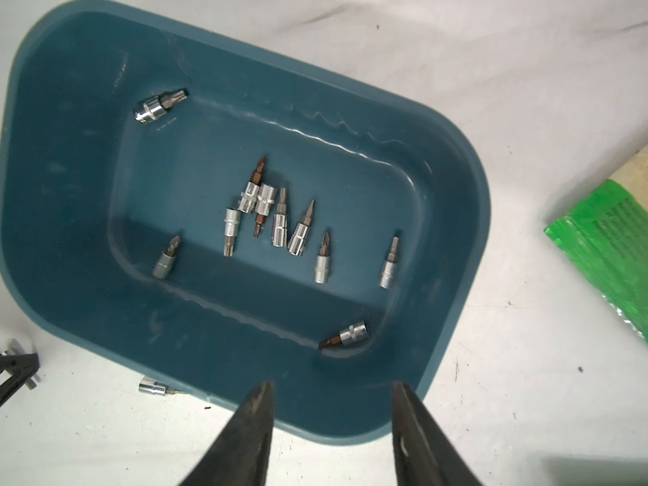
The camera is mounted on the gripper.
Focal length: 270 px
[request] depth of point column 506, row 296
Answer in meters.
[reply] 0.184 meters.
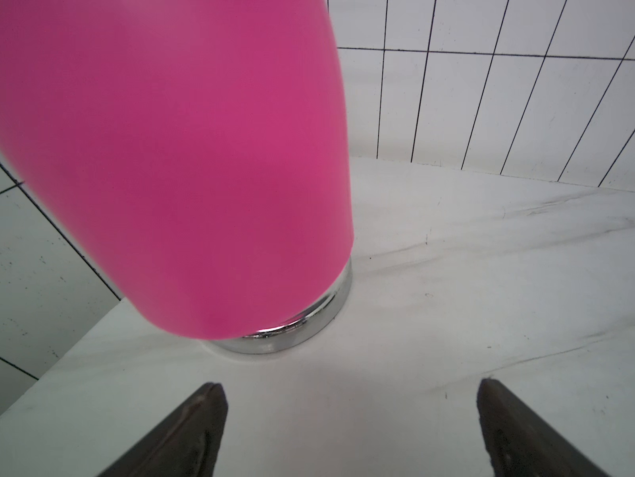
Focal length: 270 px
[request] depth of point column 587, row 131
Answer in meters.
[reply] 0.315 meters.
